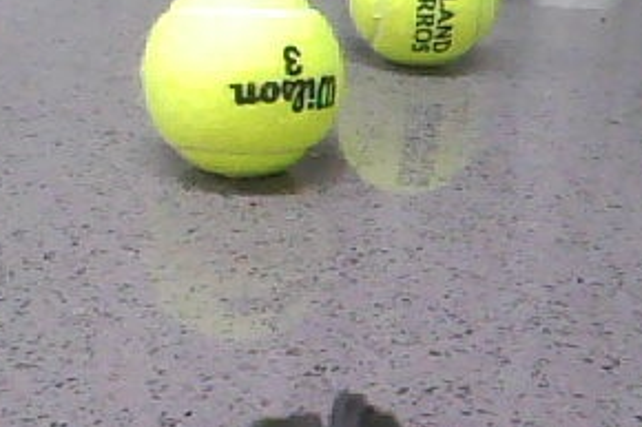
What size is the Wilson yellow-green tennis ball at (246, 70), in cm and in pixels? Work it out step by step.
Physical span ≈ 6.5 cm
Opposite edges: (172, 145), (311, 5)
Apparent span = √((311 − 172)² + (145 − 5)²) = 197 px
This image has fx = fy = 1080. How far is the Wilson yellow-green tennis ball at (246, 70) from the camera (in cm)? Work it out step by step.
Depth = focal length × physical span ÷ apparent span = 1080 × 6.5 ÷ 197 = 35.6 cm
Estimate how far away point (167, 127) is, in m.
0.361
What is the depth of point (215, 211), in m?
0.356
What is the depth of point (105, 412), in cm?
25.2
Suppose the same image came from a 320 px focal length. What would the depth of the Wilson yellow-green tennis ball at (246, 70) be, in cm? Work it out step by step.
Depth = focal length × physical span ÷ apparent span = 320 × 6.5 ÷ 197 = 10.6 cm
